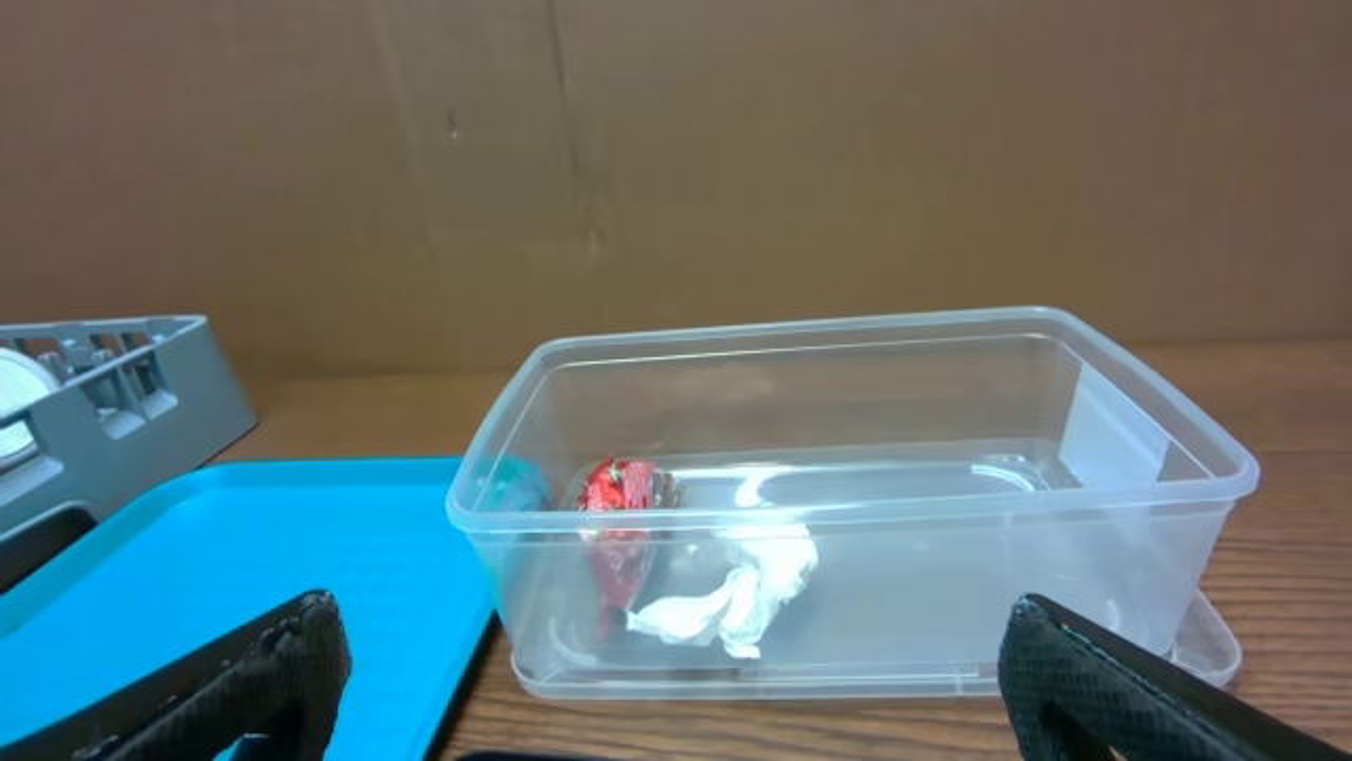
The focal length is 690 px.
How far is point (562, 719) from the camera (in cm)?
30.1
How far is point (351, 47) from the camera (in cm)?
55.6
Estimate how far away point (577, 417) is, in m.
0.438
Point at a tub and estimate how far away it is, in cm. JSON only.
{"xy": [848, 423], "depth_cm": 44.2}
